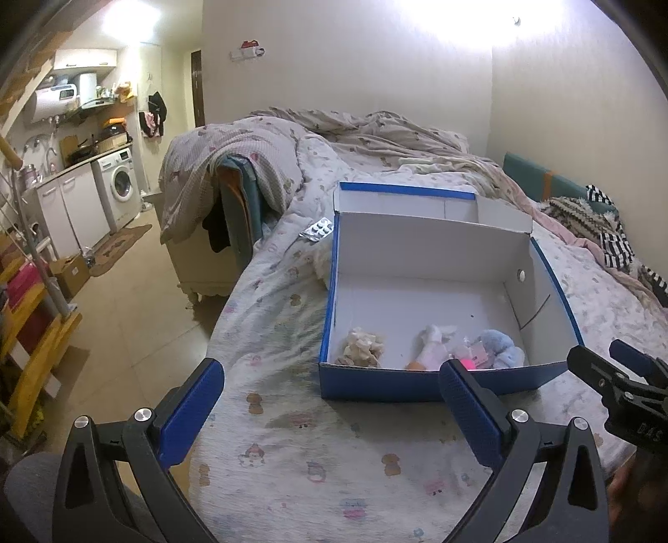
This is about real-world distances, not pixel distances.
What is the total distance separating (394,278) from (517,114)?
178.7 cm

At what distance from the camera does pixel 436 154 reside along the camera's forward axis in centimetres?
126.4

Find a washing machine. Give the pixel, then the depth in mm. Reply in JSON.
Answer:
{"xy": [119, 188], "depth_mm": 1896}

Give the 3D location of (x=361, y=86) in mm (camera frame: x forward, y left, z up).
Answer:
(1312, -197, 1296)

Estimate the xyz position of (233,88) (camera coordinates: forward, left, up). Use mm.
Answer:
(1254, 652, 1301)

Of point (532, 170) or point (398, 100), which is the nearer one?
point (532, 170)

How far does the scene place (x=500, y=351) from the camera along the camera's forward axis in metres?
0.285

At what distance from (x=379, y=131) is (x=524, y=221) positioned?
1264 mm

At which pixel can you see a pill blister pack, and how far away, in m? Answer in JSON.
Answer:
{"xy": [317, 229], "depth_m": 0.645}

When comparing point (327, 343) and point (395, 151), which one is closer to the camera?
point (327, 343)

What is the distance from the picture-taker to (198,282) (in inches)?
39.90

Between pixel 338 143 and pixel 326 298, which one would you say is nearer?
pixel 326 298

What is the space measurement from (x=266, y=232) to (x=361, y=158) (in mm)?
932

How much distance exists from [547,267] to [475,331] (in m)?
0.158

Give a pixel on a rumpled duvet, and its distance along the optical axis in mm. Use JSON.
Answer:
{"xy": [355, 130], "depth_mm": 1376}

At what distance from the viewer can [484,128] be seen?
4.786 ft

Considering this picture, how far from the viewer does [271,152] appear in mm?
592

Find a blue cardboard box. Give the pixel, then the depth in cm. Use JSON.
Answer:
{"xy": [418, 386], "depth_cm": 23.7}

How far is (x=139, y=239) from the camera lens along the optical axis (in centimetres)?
176.5

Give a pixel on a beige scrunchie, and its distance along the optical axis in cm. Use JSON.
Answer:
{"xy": [361, 347], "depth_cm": 31.1}

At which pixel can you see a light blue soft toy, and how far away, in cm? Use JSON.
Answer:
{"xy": [499, 349], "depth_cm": 28.6}

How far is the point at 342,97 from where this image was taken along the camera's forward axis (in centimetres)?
135.7

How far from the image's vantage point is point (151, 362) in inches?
33.88
